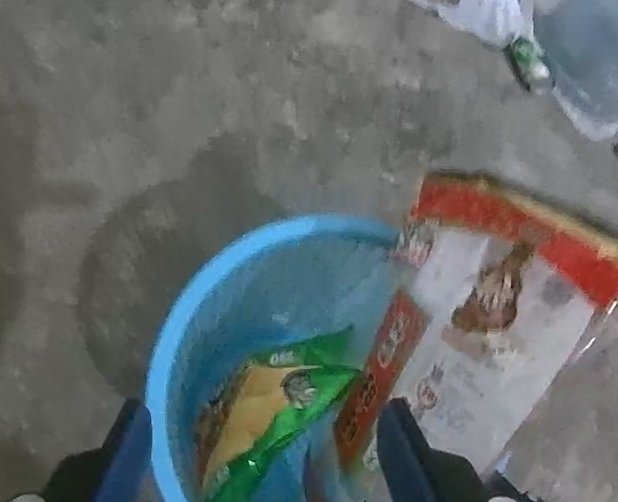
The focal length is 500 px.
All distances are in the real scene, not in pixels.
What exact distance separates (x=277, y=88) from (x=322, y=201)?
0.168 m

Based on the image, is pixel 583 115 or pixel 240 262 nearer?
pixel 240 262

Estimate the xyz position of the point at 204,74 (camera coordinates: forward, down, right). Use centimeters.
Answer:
(60.5, -22.8, -12.8)

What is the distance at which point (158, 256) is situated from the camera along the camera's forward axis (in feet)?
1.663

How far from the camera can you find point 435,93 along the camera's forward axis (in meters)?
0.728

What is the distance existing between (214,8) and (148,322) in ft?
1.492

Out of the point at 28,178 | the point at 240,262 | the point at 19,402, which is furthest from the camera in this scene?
the point at 28,178

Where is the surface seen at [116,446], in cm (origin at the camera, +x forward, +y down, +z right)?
(9.3, 4.0, -4.0)

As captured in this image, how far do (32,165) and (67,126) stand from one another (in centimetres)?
6.3

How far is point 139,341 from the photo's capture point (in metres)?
0.473

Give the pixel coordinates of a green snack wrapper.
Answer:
[275, 404]

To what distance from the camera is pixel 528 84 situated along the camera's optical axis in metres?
0.822

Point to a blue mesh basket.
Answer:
(178, 331)

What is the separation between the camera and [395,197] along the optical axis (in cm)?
63.1

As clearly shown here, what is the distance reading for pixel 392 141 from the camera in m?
0.663

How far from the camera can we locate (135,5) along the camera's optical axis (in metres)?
0.612

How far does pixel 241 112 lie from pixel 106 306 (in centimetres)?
28.7

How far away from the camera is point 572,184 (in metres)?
0.781

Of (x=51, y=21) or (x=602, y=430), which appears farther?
(x=602, y=430)
